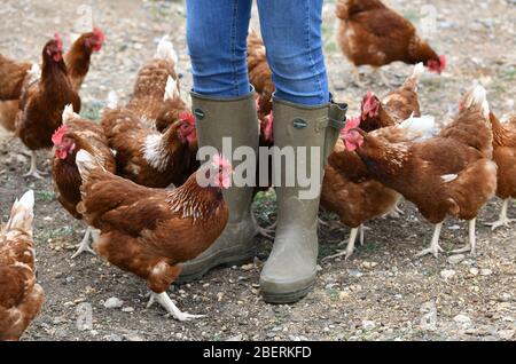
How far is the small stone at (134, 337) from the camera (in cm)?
339.8
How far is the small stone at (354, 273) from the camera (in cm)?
396.5
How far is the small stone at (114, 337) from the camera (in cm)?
339.2
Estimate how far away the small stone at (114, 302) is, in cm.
371.5
